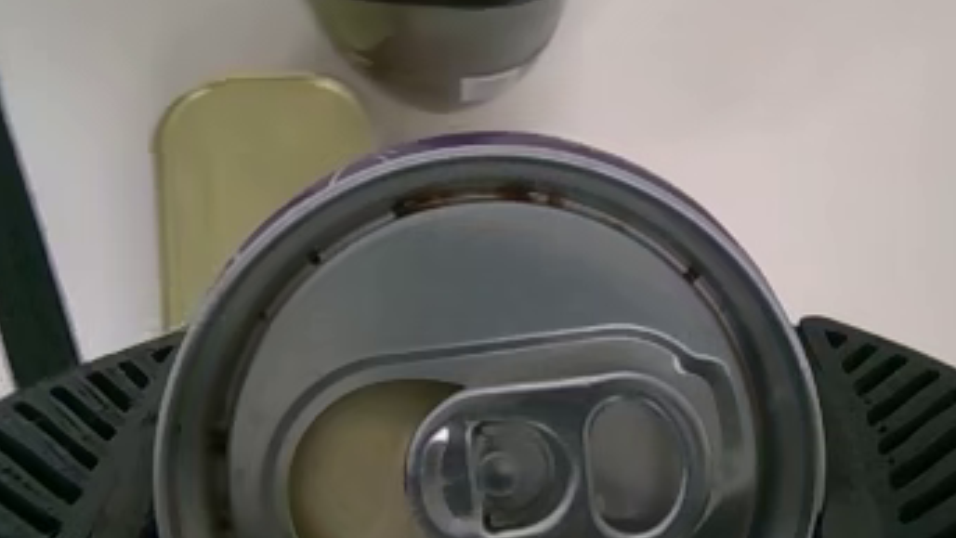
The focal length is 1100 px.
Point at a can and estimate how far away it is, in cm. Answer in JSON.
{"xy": [503, 296], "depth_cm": 9.2}
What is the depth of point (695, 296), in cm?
9.3
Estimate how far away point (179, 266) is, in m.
0.273
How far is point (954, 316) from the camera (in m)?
0.344
